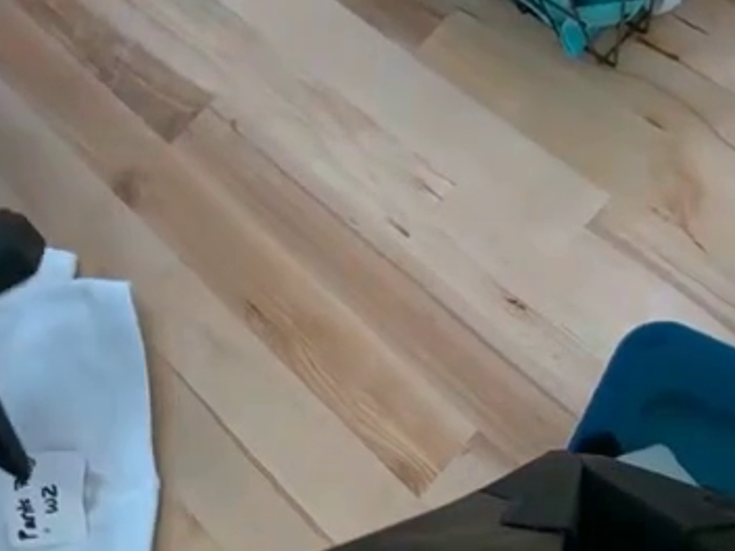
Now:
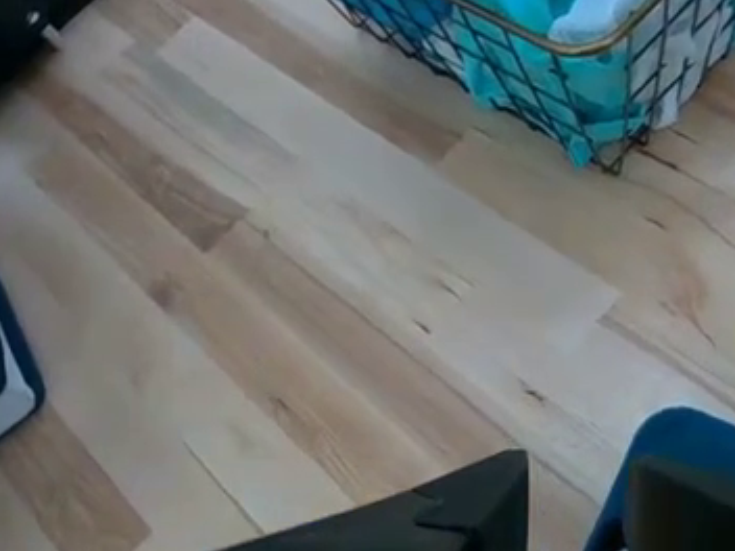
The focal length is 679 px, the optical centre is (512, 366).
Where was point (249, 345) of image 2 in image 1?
[219, 245]
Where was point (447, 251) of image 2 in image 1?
[428, 147]
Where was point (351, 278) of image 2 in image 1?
[326, 175]
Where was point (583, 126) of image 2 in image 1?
[576, 8]
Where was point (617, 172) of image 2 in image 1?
[612, 63]
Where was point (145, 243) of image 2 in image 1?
[104, 132]
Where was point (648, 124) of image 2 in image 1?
[648, 8]
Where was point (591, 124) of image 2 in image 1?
[586, 6]
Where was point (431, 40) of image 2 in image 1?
out of view
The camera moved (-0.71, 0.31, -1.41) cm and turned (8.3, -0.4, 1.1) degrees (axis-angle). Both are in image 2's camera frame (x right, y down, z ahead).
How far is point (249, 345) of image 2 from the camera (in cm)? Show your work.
Match in image 1: (219, 245)
Lens distortion: small
With the camera's turn undone = (219, 245) rotated by (-8.3, 0.4, -1.1) degrees = (227, 350)
Parallax in x = 227 − 249 = -22 px
Pixels from centre = 227 − 512 = -285 px
Depth = (focal length × move right − pixels from centre × move ahead) ÷ parallax = (679 × (-0.71) − (-285) × (-1.41)) ÷ (-22) = (-482.09 − 401.85) ÷ (-22) = -883.94 ÷ (-22) = 40.2 cm
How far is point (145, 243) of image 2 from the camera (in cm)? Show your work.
Match in image 1: (104, 132)
Lens distortion: small
With the camera's turn undone = (104, 132) rotated by (-8.3, 0.4, -1.1) degrees = (122, 246)
Parallax in x = 122 − 145 = -23 px
Pixels from centre = 122 − 512 = -390 px
Depth = (focal length × move right − pixels from centre × move ahead) ÷ parallax = (679 × (-0.71) − (-390) × (-1.41)) ÷ (-23) = (-482.09 − 549.9) ÷ (-23) = -1031.99 ÷ (-23) = 44.9 cm
